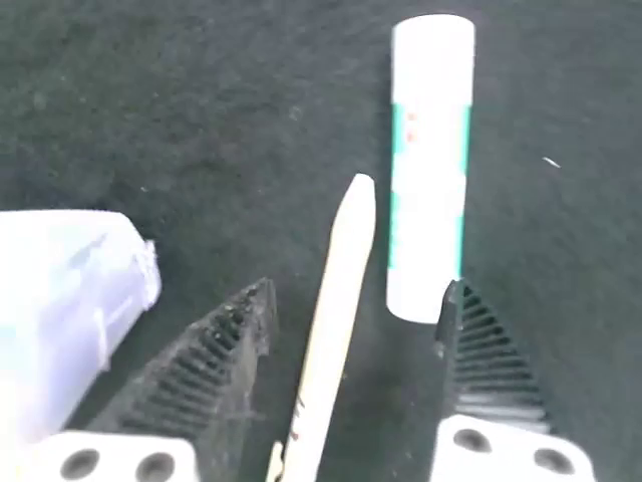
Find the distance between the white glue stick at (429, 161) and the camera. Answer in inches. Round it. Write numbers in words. six inches
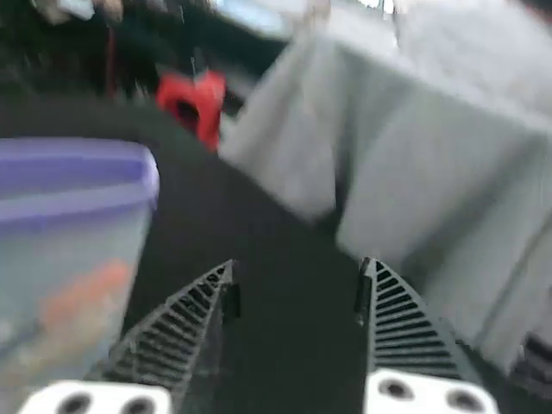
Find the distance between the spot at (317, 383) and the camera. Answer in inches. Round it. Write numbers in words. fourteen inches
